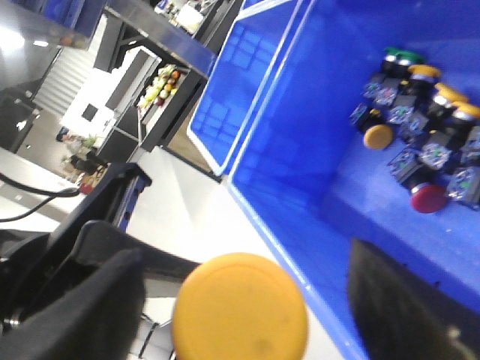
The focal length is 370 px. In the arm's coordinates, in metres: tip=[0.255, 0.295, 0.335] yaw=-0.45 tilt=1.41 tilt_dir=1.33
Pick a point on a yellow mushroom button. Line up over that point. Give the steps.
Yellow mushroom button: pixel (241, 310)
Going straight down, the gripper lands at: (245, 272)
Gap right in the image ~ 0.002 m
Gap up in the image ~ -0.015 m
Image right, in the arm's axes = (cos(yaw), sin(yaw)) = (cos(-0.45), sin(-0.45)) = (0.900, -0.435)
Image up, in the arm's axes = (-sin(yaw), cos(yaw)) = (0.435, 0.900)
Move = gap right * image right + gap up * image up = 0.002 * (0.900, -0.435) + (-0.015) * (0.435, 0.900) = (-0.005, -0.014) m
Goal = tip + move = (0.255, 0.295) + (-0.005, -0.014) = (0.250, 0.281) m
Length of the move = sqrt((-0.005)**2 + (-0.014)**2) = 0.015 m
Lined up already (within 0.02 m)? 0.015 < 0.02, so yes
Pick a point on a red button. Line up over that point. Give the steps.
Red button: pixel (429, 199)
Going straight down, the gripper lands at: (245, 272)
Gap right in the image ~ -0.010 m (measured in the arm's xy plane; from this camera angle, the point appears right of the landing spot)
Gap up in the image ~ 0.232 m
Image right, in the arm's axes = (cos(yaw), sin(yaw)) = (cos(-0.45), sin(-0.45)) = (0.900, -0.435)
Image up, in the arm's axes = (-sin(yaw), cos(yaw)) = (0.435, 0.900)
Move = gap right * image right + gap up * image up = -0.010 * (0.900, -0.435) + 0.232 * (0.435, 0.900) = (0.092, 0.213) m
Goal = tip + move = (0.255, 0.295) + (0.092, 0.213) = (0.347, 0.508) m
Length of the move = sqrt(0.092**2 + 0.213**2) = 0.232 m
Lined up already (within 0.02 m)? 0.232 >= 0.02, so no
